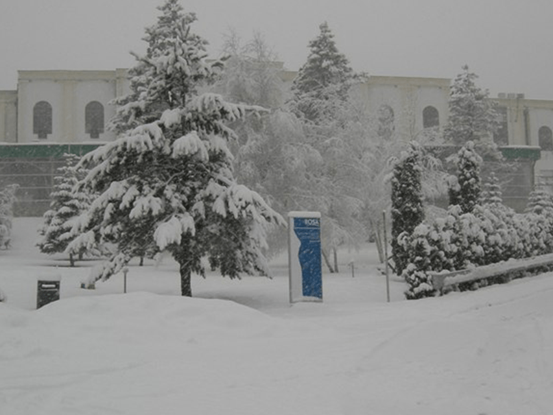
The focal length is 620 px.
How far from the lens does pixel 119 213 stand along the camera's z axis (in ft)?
51.8

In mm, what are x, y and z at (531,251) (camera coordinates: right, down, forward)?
(7977, 1391, 19138)

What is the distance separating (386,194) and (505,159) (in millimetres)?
25530

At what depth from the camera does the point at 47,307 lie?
34.9ft

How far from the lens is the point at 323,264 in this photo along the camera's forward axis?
31.4 m

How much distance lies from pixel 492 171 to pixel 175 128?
1334 inches

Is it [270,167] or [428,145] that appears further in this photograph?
[428,145]

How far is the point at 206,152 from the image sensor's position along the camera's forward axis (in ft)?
49.9

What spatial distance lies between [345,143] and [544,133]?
44207mm

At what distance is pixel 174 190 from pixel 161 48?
16.7 meters

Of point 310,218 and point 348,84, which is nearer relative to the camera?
point 310,218

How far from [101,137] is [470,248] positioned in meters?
45.3

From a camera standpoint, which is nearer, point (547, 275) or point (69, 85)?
point (547, 275)

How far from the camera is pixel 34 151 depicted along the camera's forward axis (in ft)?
150

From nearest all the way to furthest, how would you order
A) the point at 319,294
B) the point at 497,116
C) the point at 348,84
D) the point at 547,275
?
the point at 319,294 < the point at 547,275 < the point at 348,84 < the point at 497,116

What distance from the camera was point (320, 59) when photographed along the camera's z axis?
34.0 m

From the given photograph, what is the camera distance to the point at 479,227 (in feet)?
55.6

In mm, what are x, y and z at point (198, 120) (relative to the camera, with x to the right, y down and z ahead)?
(-2050, -2282, 16301)

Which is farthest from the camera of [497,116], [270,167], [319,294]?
[497,116]

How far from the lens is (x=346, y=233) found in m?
26.1

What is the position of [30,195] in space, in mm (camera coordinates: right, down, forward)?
(-17890, -874, 45813)

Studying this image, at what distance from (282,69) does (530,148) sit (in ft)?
111

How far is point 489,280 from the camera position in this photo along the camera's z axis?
16.7 meters
